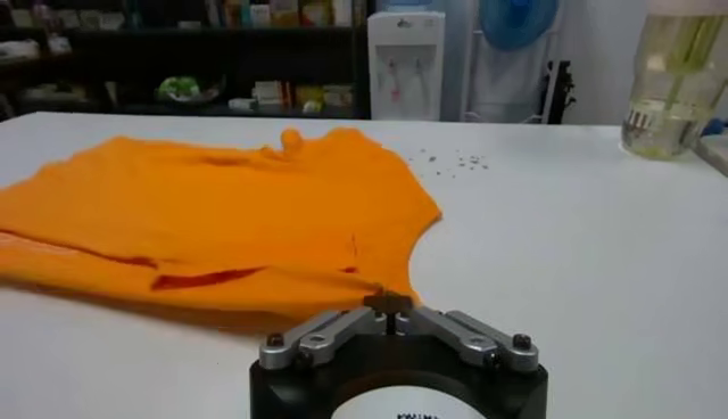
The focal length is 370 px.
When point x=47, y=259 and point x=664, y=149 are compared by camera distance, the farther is point x=664, y=149.
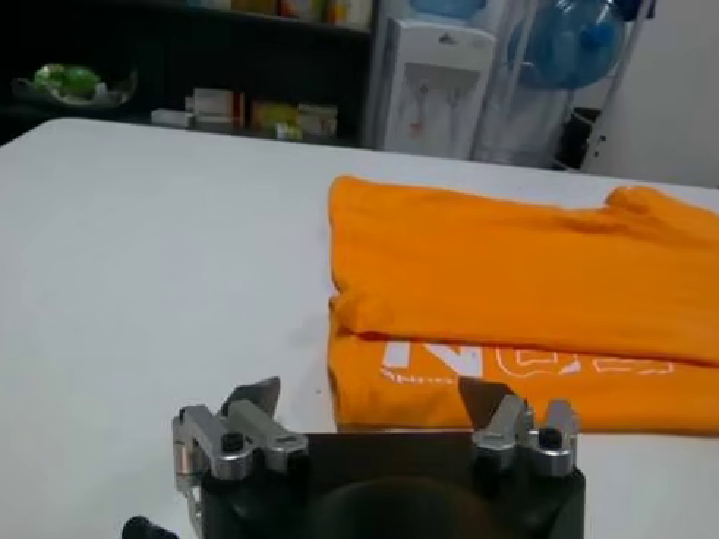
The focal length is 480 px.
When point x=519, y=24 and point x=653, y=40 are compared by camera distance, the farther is point x=653, y=40.
